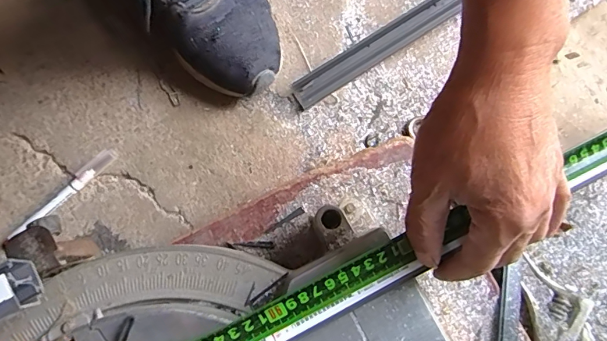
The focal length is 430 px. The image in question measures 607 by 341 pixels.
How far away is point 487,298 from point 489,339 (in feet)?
0.117

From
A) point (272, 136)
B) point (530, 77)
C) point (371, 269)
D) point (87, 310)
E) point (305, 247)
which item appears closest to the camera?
point (530, 77)

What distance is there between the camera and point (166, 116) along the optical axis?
1.542ft

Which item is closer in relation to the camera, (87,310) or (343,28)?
(87,310)

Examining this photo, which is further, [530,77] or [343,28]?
[343,28]

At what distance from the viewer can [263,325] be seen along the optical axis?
0.285 meters

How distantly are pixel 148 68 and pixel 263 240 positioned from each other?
0.771 feet

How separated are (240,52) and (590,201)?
15.33 inches

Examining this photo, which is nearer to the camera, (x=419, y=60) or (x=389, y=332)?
(x=389, y=332)

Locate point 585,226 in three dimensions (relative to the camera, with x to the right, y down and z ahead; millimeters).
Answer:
(288, 57, 416)

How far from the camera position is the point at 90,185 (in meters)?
0.455

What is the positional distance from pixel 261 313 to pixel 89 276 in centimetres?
14.9

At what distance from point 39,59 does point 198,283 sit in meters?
0.333

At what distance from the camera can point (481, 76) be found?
0.217 meters

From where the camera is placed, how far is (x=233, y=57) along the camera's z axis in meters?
0.431

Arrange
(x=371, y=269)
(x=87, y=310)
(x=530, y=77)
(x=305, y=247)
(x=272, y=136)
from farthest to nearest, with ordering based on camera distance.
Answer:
1. (x=272, y=136)
2. (x=305, y=247)
3. (x=87, y=310)
4. (x=371, y=269)
5. (x=530, y=77)

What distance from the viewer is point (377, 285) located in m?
0.293

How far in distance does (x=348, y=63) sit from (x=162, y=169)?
22.6 centimetres

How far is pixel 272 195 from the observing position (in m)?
0.405

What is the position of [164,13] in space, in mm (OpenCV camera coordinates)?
(-137, -157, 437)

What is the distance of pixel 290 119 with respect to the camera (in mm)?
459

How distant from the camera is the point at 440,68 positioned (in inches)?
18.42

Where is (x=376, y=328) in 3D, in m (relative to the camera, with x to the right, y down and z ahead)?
(0.054, 0.115, 0.308)
